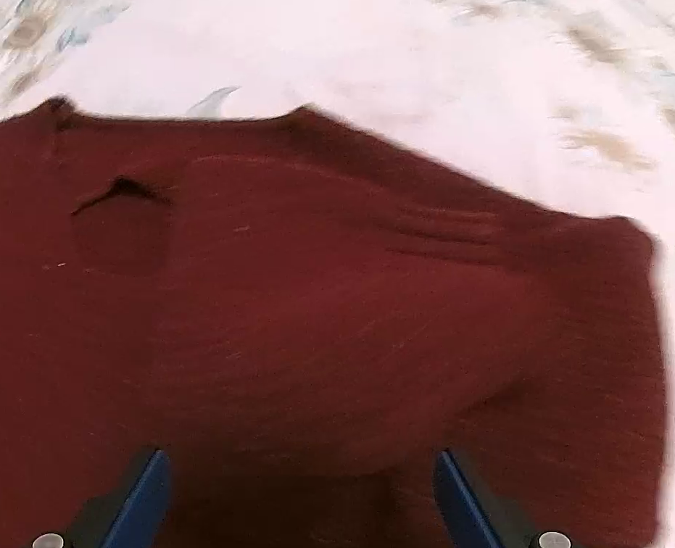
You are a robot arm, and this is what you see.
Q: The spot at pixel [189, 496] closer than the spot at pixel [151, 6]?
Options: No | Yes
A: Yes
Q: What's the z-distance of the spot at pixel [356, 491] from the camera?
Options: 71 mm | 154 mm | 33 mm
A: 154 mm
Q: Compared with the spot at pixel [267, 524], is the spot at pixel [83, 77] closer to the camera?
Options: Yes | No
A: No
Q: Need depth of the spot at pixel [246, 322] from the camera.
Options: 313 mm | 94 mm | 51 mm | 171 mm
A: 171 mm
Q: What's the range from the camera to the spot at pixel [318, 486]?
Options: 264 mm | 153 mm | 89 mm | 52 mm
A: 153 mm
Q: Estimate how far the spot at pixel [267, 524] lies from the spot at pixel [246, 322] in the physical scene.
Options: 144 mm | 79 mm
A: 79 mm
